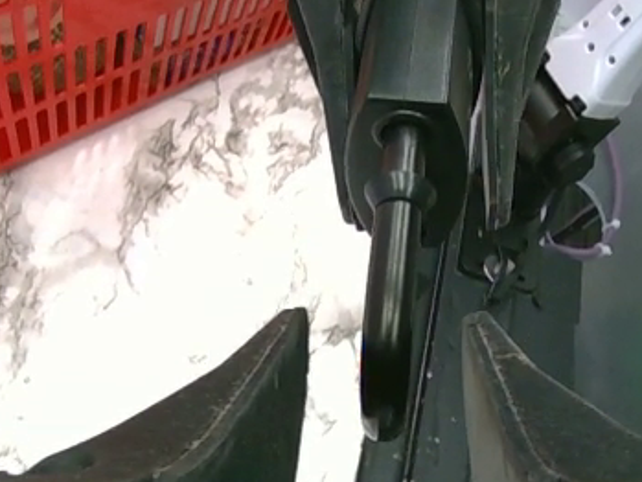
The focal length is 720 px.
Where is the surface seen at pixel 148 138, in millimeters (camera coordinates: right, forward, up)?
(-132, 579, 79)

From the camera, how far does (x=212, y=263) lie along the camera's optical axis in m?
0.536

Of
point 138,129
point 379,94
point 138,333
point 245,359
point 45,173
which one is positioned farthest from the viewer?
point 138,129

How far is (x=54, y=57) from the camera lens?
1.505 ft

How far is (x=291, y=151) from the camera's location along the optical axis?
0.609 m

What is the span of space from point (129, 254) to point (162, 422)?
1.463 ft

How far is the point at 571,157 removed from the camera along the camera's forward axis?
20.52 inches

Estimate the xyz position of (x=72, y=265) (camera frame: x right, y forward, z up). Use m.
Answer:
(-0.165, 0.510, -0.017)

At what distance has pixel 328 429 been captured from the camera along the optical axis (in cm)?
49.2

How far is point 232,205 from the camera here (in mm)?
566

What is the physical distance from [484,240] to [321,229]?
138mm

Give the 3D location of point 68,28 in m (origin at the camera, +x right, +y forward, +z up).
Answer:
(-0.147, 0.446, 0.126)

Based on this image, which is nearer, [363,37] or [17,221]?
[363,37]

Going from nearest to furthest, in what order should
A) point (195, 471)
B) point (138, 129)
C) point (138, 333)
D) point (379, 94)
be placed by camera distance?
point (195, 471) < point (379, 94) < point (138, 333) < point (138, 129)

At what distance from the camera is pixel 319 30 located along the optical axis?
0.162m

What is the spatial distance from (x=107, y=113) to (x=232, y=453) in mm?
498

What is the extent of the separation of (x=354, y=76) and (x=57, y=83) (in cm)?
37.1

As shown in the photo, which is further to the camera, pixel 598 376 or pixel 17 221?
pixel 598 376

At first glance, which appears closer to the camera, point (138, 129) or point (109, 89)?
point (109, 89)

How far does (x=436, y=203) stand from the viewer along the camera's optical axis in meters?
0.153

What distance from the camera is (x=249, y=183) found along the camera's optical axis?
582 mm

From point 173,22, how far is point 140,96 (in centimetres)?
7.6

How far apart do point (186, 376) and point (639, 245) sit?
43.1 centimetres
